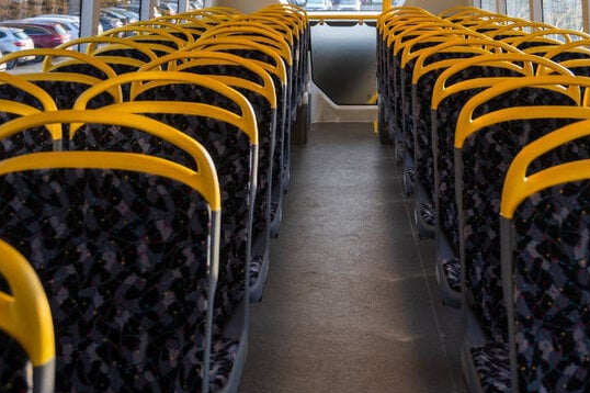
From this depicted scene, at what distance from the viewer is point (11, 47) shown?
6340 millimetres

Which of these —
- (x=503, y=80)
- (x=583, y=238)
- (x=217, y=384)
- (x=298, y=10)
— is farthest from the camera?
(x=298, y=10)

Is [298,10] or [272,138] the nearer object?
[272,138]

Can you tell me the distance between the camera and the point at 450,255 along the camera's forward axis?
11.4 feet

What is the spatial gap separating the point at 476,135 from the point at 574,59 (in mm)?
2230

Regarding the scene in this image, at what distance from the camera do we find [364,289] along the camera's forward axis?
16.0ft

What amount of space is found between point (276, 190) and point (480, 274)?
76.8 inches

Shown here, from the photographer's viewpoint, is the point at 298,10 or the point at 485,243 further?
the point at 298,10

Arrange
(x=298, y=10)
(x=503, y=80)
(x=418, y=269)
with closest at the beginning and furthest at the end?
(x=503, y=80) < (x=418, y=269) < (x=298, y=10)

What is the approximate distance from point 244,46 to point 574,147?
268 centimetres

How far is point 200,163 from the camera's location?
6.77ft

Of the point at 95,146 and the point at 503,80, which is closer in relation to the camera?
the point at 95,146

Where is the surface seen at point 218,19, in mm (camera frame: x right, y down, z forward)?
(-652, -1519, 8447)

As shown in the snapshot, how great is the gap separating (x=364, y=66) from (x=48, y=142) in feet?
33.9

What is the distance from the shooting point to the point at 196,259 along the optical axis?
203cm

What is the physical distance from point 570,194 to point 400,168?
18.3 feet

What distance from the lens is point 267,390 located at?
12.1 ft

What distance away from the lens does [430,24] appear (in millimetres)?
7025

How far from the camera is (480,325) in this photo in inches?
113

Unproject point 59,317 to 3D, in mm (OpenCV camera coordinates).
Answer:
(-478, 247, 2039)

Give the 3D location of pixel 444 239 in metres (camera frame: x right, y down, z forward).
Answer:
(0.54, 0.16, 3.54)

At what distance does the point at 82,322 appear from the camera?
2.04m

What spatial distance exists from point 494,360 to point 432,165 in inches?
55.9
